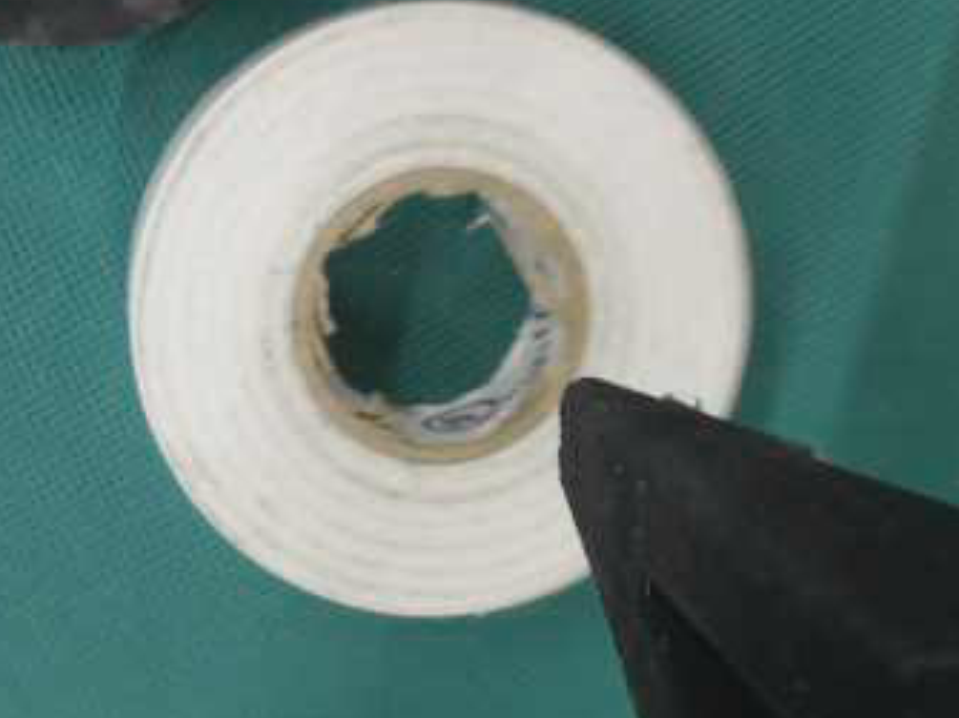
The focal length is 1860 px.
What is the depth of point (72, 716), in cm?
24.5
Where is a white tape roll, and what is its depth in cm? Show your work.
Pixel: (382, 507)
Edge pixels: (223, 535), (630, 63)
Apparent size = √((630 - 223)² + (535 - 63)²) = 623 px
Actual size ≈ 7.4 cm
Distance from the camera = focal length × actual size / apparent size = 1860 × 7.4 / 623 = 22.1 cm
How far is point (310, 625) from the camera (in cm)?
24.6
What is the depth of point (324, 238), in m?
0.218
